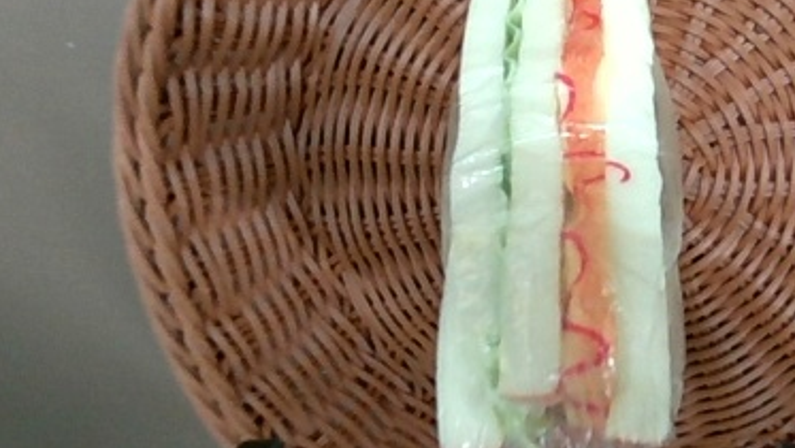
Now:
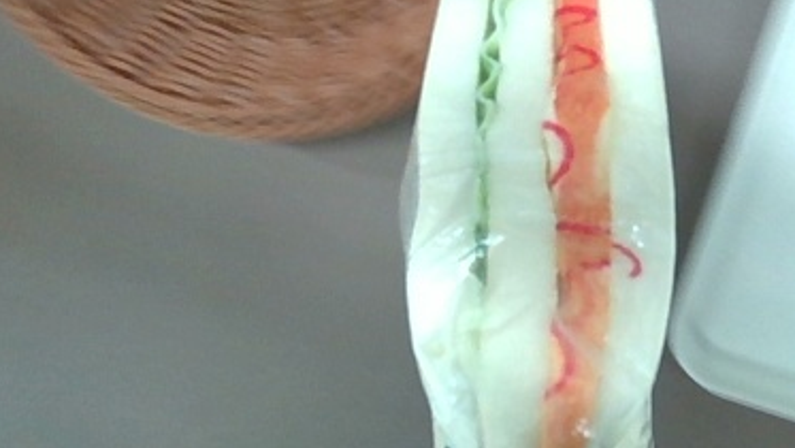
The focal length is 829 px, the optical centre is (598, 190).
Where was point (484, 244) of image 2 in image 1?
moved
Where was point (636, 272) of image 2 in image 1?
moved
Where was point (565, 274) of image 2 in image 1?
moved
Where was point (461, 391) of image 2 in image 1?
moved
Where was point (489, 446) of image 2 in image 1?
moved
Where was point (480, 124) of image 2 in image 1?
moved
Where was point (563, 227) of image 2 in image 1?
moved
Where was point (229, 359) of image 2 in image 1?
out of view
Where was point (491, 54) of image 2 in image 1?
moved
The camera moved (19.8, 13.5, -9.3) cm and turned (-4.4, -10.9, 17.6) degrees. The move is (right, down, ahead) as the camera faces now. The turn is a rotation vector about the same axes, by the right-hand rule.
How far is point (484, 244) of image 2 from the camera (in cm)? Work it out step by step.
Match in image 1: it moved, so can't triangulate
Depth ~ 14.4 cm
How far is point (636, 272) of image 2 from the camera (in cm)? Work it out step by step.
Match in image 1: it moved, so can't triangulate
Depth ~ 14.4 cm
